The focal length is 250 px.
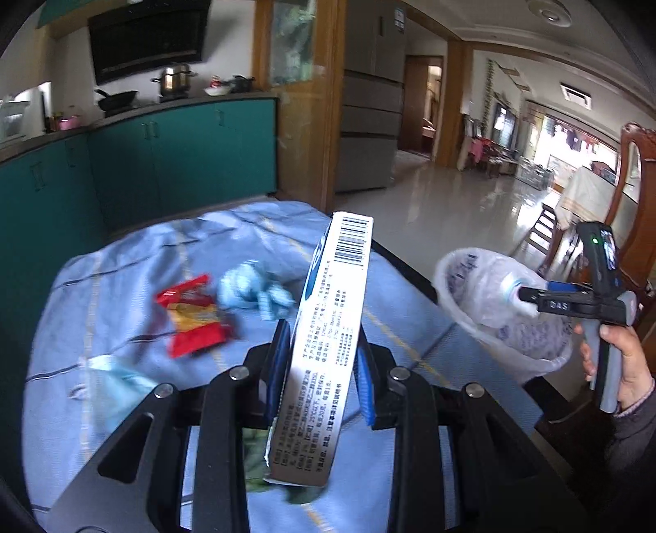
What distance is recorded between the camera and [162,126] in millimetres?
1133

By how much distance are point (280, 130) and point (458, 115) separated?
3.283 m

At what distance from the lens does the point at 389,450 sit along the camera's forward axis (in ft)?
0.482

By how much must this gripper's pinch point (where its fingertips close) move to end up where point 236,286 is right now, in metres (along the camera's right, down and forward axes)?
(-0.081, -0.012, 0.112)

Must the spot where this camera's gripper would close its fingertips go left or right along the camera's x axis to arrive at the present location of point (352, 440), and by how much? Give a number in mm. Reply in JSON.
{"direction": "right", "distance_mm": 26}

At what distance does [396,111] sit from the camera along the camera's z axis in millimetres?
1745

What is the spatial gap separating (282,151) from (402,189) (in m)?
1.242

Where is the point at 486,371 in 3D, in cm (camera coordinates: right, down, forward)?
(17.4, 11.2, 20.0)

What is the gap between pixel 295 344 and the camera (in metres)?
0.096

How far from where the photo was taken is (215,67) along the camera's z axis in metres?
1.420

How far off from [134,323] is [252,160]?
1.586m

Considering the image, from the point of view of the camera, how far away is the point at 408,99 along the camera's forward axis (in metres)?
3.776

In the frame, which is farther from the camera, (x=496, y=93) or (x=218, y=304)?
(x=496, y=93)

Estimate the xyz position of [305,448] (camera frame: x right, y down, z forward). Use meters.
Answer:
(-0.004, 0.066, 0.072)

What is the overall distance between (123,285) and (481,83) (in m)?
5.193

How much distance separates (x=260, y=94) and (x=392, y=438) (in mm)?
1776

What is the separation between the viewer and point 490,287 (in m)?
0.433

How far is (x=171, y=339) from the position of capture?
0.221 metres

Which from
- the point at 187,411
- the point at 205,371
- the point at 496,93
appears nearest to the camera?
the point at 187,411

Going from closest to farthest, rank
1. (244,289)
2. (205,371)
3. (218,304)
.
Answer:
(205,371), (244,289), (218,304)

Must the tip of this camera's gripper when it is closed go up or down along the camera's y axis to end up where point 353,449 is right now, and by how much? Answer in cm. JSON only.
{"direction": "down", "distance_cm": 10.3}

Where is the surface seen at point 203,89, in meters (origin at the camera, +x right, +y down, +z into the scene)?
(-0.894, -1.360, 1.465)

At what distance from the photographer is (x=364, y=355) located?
0.297ft

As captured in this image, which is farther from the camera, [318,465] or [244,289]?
[244,289]

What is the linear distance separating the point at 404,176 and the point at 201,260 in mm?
2819

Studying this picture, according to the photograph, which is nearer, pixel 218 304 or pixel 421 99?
pixel 218 304

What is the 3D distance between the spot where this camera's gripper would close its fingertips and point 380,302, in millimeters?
172
